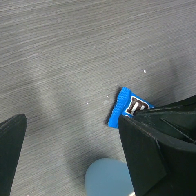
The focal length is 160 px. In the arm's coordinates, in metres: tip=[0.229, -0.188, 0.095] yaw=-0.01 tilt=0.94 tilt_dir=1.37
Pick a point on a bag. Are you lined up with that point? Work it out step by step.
Bag: at (121, 107)
Going straight down, the gripper lands at: (57, 113)
Error right in the picture ≈ 0.095 m
Error up in the picture ≈ 0.010 m
Picture right, in the arm's axes = (cos(yaw), sin(yaw)) = (cos(-0.01), sin(-0.01)) = (1.000, -0.010)
Picture up, in the arm's axes = (-sin(yaw), cos(yaw)) = (0.010, 1.000)
Move = error right * picture right + error up * picture up = 0.095 * (1.000, -0.010) + 0.010 * (0.010, 1.000) = (0.095, 0.009) m
Target = tip + move = (0.229, -0.188) + (0.095, 0.009) = (0.324, -0.179) m
Length of the move = sqrt(0.095^2 + 0.009^2) = 0.095 m
Lined up (within 0.02 m)? 0.095 >= 0.02, so no
